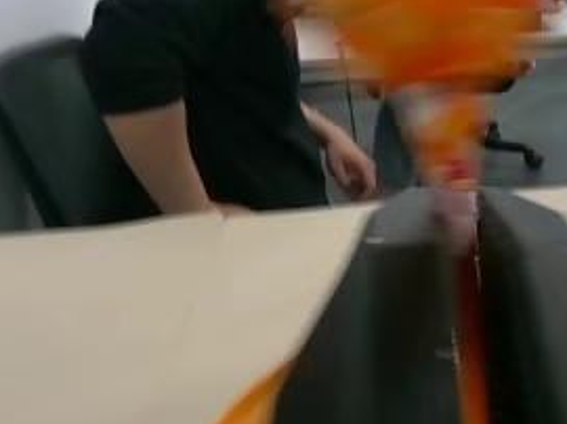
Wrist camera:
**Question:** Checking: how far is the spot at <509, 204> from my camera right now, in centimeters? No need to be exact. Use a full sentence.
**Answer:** From the viewpoint of this photo, the spot at <509, 204> is 10 centimeters away.

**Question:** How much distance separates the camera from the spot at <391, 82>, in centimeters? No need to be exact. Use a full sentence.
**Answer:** Measured from the camera, the spot at <391, 82> is 10 centimeters away.

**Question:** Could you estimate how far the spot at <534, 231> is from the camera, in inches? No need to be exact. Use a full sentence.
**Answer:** Seen from the camera, the spot at <534, 231> lies at a depth of 3 inches.

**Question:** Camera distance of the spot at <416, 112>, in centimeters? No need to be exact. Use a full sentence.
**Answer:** The distance from the camera to the spot at <416, 112> is 10 centimeters.

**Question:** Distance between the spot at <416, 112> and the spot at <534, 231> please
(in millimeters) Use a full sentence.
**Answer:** From the spot at <416, 112> to the spot at <534, 231> it is 20 millimeters.

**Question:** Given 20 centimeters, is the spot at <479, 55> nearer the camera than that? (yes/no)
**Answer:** yes

